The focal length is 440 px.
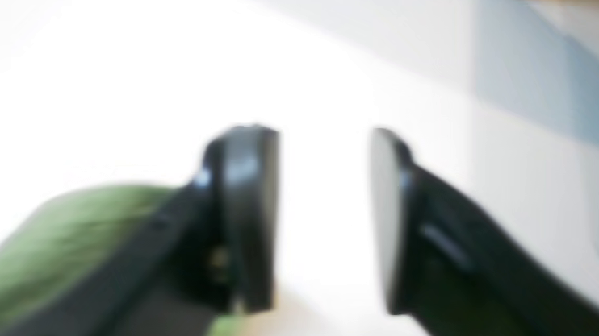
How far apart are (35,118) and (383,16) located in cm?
25.5

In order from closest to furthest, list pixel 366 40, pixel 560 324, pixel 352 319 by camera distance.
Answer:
pixel 560 324 → pixel 352 319 → pixel 366 40

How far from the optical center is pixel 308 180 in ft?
0.89

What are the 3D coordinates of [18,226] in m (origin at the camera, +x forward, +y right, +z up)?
(0.213, -0.131, -0.028)

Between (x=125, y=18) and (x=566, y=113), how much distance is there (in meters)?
0.35

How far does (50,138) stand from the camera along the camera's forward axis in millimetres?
237

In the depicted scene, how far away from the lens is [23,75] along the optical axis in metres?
0.25

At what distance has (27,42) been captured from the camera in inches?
10.13

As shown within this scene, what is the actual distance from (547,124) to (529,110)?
0.02 m

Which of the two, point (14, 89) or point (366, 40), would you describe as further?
point (366, 40)

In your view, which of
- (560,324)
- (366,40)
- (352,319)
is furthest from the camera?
(366,40)

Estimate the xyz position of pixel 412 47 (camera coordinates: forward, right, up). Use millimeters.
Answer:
(350, 89, 94)

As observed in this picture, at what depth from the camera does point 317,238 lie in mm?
254

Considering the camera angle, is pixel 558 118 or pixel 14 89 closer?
pixel 14 89

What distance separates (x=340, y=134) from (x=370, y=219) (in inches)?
2.37

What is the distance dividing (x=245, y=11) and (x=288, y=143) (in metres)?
0.10

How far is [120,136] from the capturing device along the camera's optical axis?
249 millimetres

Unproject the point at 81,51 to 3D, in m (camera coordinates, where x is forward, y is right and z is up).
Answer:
(0.265, -0.124, 0.066)

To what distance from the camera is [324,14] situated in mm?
338

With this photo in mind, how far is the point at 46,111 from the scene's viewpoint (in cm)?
24.3

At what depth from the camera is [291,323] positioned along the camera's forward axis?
0.750 feet

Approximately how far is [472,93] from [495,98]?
0.84 inches

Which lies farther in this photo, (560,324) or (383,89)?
(383,89)
